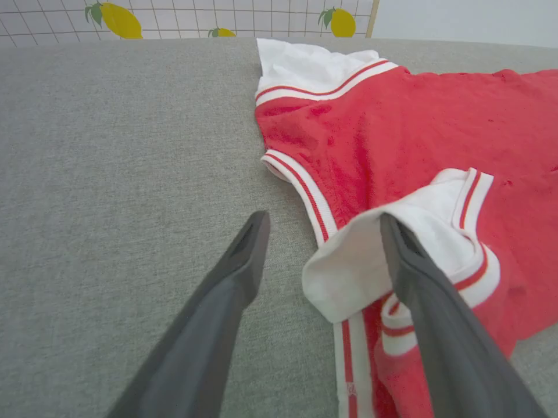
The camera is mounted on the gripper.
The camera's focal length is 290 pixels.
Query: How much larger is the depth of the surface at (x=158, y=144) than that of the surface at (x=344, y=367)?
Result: 0.078m.
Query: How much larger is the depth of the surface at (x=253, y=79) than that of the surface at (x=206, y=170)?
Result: 0.070m.
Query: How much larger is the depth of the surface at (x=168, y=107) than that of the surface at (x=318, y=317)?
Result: 0.091m.
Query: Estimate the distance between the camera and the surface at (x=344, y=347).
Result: 0.141m.
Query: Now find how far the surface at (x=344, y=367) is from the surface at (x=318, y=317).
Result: 0.026m.
